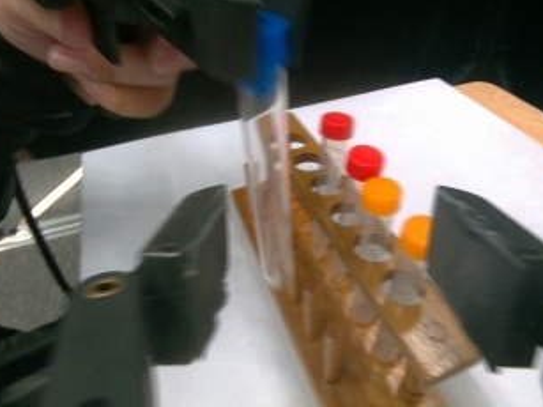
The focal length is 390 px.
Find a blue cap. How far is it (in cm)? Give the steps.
Pixel: (275, 30)
Opposite edges: (260, 96), (279, 15)
Span in the image = sqrt((279 - 260)**2 + (96 - 15)**2) = 83 px
Actual span ~ 2.2 cm
Distance from the camera = focal length * actual span / span in the image = 390 * 2.2 / 83 = 10.3 cm
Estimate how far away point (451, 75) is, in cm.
150.3
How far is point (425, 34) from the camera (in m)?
1.394
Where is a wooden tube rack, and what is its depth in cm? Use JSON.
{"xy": [356, 381], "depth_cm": 23.4}
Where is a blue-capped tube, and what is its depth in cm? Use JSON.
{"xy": [262, 92], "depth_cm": 11.1}
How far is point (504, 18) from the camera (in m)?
1.323
